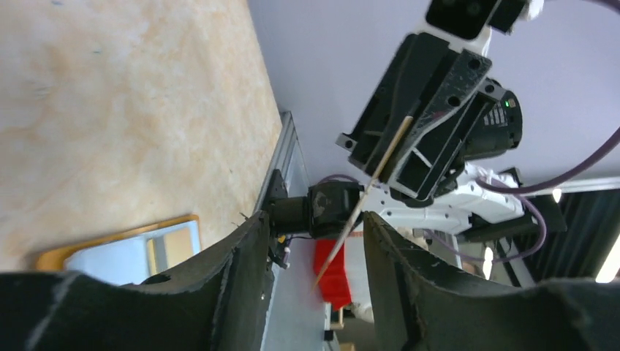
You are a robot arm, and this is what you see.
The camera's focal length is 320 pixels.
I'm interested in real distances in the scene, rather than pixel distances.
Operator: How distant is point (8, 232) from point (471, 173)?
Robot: 427 mm
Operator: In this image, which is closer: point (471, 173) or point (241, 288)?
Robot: point (241, 288)
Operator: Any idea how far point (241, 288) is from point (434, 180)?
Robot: 165 mm
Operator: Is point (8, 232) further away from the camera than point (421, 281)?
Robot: yes
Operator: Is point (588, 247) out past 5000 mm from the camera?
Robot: no
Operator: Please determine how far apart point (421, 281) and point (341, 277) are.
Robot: 764 mm
